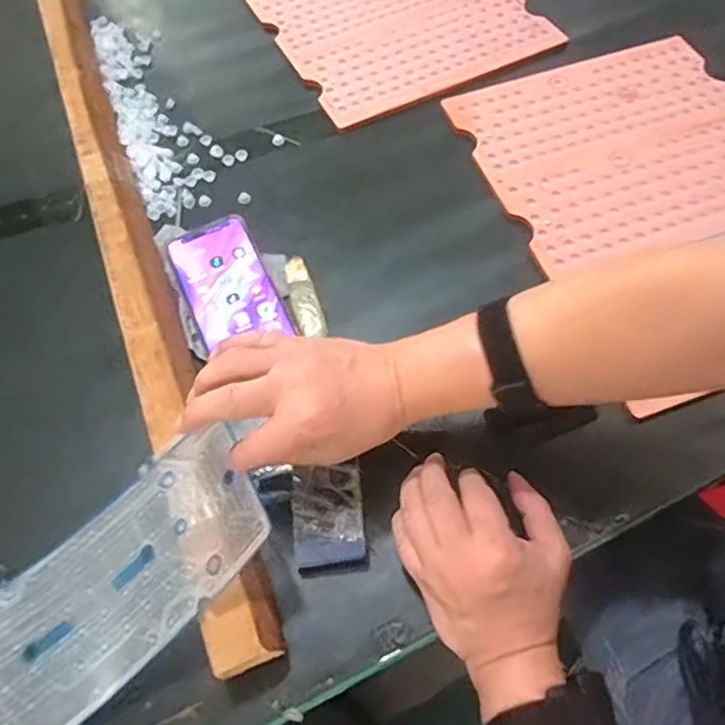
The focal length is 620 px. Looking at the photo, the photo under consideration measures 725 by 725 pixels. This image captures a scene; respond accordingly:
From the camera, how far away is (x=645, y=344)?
0.328m

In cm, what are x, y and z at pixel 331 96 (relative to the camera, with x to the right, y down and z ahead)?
(-3.4, -28.9, 65.0)

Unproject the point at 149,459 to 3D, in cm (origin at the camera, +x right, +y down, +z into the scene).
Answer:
(-15.0, 6.7, 45.0)

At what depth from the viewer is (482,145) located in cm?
60.9

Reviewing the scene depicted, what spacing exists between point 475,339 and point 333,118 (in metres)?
0.372

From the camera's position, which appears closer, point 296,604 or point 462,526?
point 462,526

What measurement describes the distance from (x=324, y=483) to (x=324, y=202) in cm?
27.9

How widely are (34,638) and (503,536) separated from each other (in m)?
0.313

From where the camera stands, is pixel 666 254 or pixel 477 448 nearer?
pixel 666 254

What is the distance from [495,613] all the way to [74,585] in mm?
277

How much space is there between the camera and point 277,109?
667 millimetres

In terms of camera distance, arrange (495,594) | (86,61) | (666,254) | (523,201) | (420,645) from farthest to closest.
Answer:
(86,61) → (523,201) → (420,645) → (495,594) → (666,254)

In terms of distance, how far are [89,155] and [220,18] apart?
11.33 inches

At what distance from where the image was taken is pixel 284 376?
37.1 cm

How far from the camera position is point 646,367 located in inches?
13.11

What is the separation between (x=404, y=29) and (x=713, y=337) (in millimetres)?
551

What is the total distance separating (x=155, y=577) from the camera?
417mm

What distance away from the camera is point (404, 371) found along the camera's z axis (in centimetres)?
38.3

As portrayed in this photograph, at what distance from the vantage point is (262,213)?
1.935 feet

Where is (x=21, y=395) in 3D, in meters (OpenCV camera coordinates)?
(-0.280, 0.025, 0.521)

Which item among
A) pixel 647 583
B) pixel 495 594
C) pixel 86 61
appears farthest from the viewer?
pixel 86 61

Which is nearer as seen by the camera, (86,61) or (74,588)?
(74,588)

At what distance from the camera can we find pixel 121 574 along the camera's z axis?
427mm
